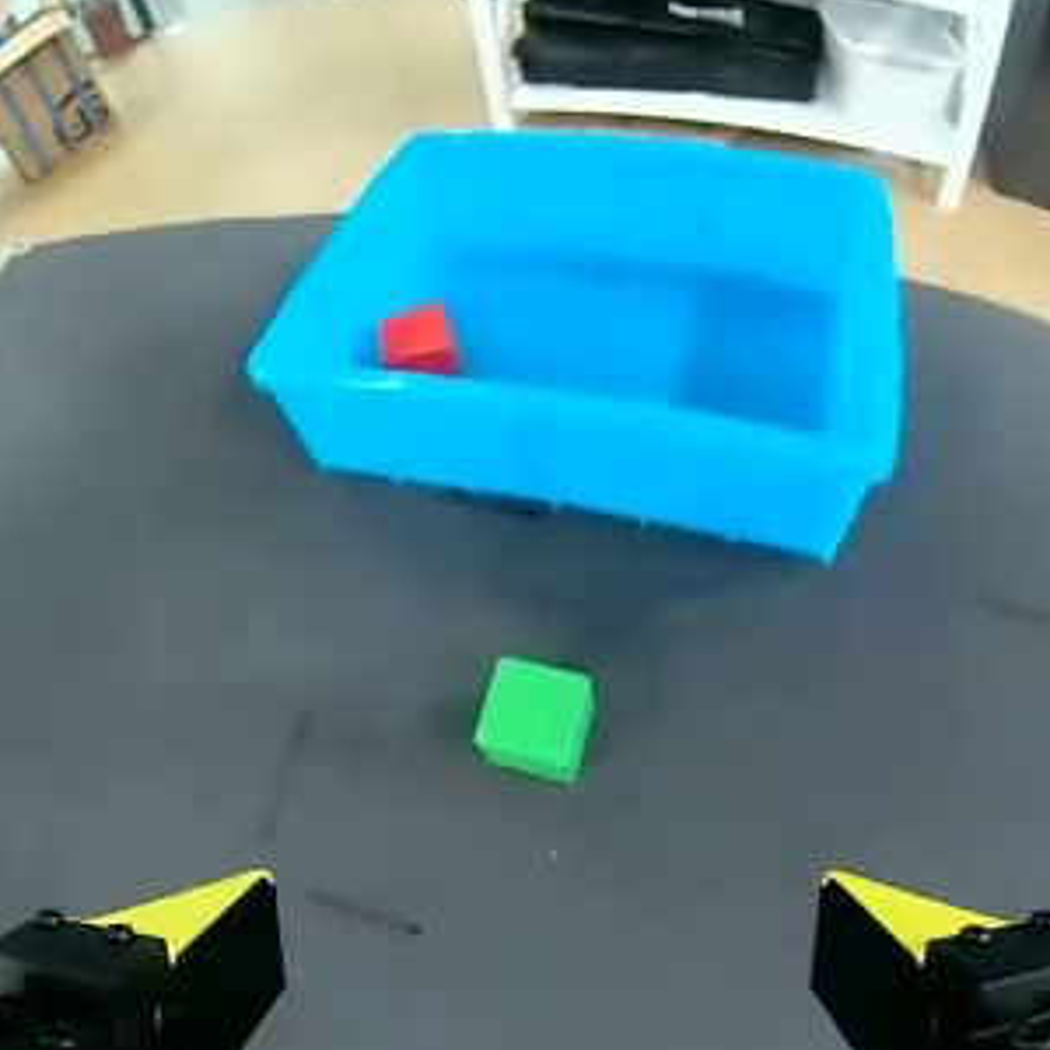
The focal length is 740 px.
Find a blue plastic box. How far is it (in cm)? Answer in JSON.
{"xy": [670, 306], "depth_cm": 32.4}
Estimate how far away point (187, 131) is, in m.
1.828
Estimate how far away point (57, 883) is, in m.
0.242
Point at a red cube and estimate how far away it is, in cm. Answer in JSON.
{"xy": [421, 337], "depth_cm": 29.0}
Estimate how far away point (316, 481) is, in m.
0.306
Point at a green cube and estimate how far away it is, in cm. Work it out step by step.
Pixel: (537, 708)
Edges: (522, 773), (548, 667)
Apparent span = sqrt((548 - 522)**2 + (773 - 667)**2) = 109 px
Real span ~ 3.4 cm
Distance = focal length * real span / apparent span = 740 * 3.4 / 109 = 23.1 cm
